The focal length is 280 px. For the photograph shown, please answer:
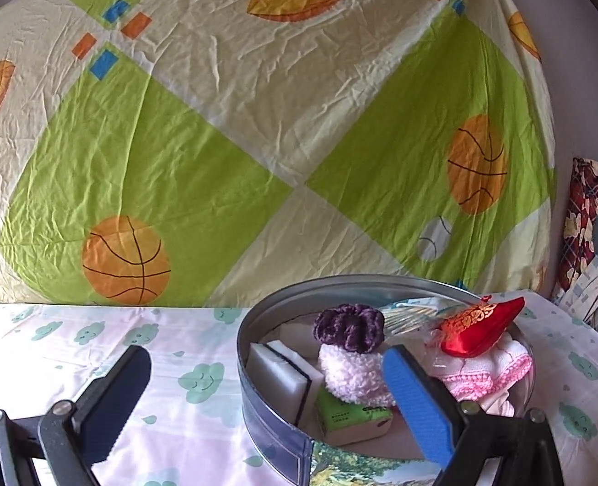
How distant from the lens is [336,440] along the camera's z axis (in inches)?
6.31

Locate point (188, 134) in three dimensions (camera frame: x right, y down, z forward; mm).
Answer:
(-131, -137, 306)

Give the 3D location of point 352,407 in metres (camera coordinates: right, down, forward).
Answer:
(0.042, 0.115, 0.172)

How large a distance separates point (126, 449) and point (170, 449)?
3.9 centimetres

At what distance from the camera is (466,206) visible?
0.390 meters

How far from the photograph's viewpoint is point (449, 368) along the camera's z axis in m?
0.186

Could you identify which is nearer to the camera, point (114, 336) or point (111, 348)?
point (111, 348)

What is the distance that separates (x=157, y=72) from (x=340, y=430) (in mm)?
426

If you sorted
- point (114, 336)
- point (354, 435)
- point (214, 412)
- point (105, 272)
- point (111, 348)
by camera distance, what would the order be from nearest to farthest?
point (354, 435), point (214, 412), point (111, 348), point (114, 336), point (105, 272)

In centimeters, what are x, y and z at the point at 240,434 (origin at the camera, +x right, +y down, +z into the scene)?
(-4.3, 15.1, 17.9)

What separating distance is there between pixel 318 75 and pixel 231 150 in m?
0.150

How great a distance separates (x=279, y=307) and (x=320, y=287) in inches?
2.46

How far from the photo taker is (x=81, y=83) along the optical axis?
10.27 inches

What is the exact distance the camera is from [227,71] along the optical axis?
294 millimetres

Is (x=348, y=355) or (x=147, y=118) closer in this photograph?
(x=348, y=355)

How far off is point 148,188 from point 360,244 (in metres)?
0.303

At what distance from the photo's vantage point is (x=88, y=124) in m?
0.279

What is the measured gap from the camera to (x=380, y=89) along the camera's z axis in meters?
0.324

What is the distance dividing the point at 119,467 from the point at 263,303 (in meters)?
0.207

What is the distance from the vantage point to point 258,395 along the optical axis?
5.63 inches

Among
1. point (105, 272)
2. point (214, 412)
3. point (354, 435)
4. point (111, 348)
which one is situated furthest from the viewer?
point (105, 272)

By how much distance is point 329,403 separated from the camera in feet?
0.582
